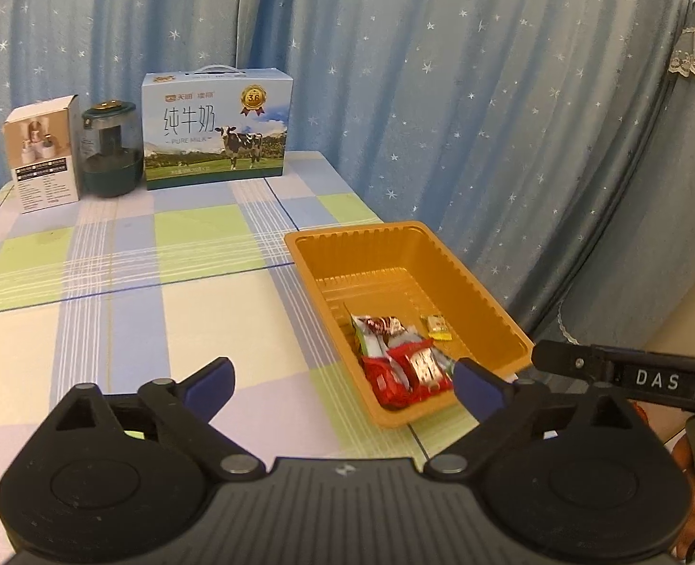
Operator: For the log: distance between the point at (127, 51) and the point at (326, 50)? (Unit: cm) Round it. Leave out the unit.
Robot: 50
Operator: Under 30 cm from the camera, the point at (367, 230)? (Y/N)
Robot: N
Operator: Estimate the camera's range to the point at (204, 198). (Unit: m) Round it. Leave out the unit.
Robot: 0.59
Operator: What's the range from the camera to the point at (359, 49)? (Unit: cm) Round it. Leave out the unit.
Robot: 71
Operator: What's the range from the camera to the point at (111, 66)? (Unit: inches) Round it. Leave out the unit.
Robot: 24
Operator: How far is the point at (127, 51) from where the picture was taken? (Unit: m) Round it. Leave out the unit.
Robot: 0.61
